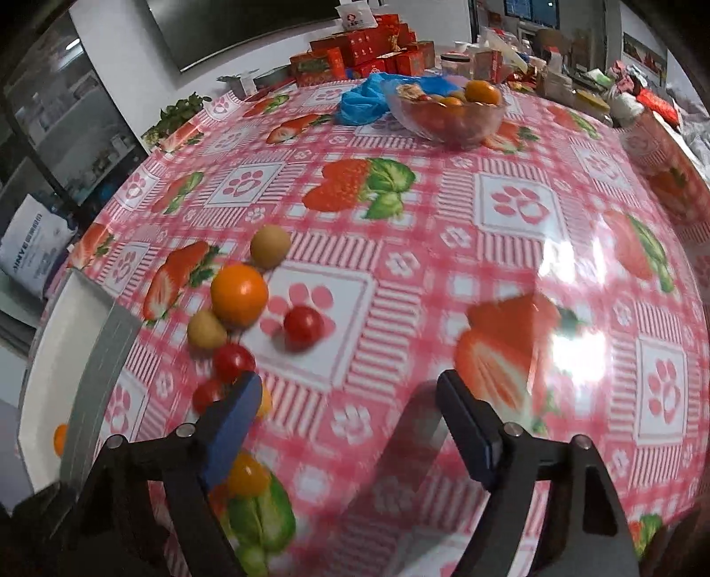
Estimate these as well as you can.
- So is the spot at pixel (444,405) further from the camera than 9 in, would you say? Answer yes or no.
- No
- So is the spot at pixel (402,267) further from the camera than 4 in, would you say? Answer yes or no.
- Yes
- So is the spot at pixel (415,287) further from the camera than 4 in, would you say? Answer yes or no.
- Yes
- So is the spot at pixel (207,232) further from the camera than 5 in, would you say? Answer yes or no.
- Yes
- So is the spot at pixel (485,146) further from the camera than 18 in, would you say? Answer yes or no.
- No
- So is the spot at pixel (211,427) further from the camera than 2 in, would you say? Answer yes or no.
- Yes
